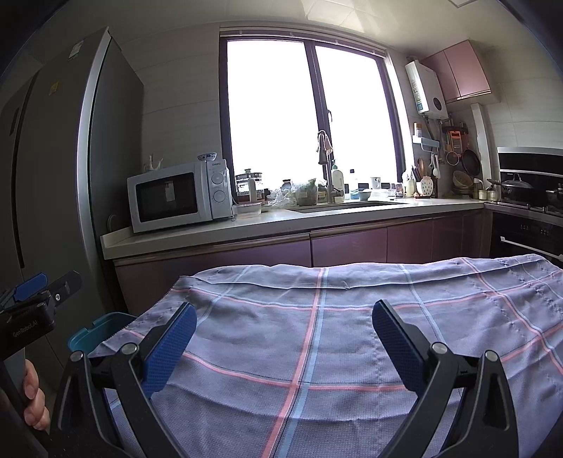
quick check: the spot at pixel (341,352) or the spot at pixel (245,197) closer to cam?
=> the spot at pixel (341,352)
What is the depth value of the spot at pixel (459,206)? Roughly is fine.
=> 946 mm
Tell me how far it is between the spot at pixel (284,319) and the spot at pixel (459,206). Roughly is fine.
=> 1271 mm
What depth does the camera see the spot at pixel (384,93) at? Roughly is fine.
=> 1433 mm
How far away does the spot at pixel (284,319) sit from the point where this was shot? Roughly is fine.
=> 300 mm
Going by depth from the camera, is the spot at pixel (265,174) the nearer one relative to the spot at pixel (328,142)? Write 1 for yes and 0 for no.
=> 0
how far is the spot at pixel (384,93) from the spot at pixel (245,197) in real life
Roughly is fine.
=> 1595 mm
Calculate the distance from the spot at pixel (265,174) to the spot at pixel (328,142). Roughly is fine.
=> 470 mm
